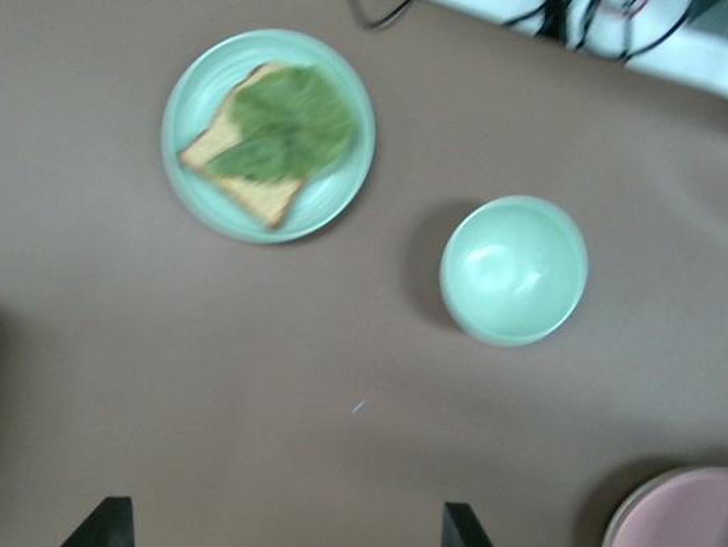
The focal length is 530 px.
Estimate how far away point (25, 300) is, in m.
0.53
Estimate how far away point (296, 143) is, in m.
0.50
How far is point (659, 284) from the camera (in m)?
0.55
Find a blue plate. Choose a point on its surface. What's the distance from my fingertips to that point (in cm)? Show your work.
Where the fingertips would meet: at (288, 530), depth ≈ 16.4 cm
Blue plate: at (210, 78), depth ≈ 51.0 cm
Forward = object depth − fingertip depth = 51.0 − 16.4 = 34.6 cm
Right of the fingertips ≈ -9.8 cm
Down from the fingertips ≈ -30.9 cm
Distance = √(forward² + right² + down²) = √(34.6² + (-9.8)² + (-30.9)²) = 47.4 cm
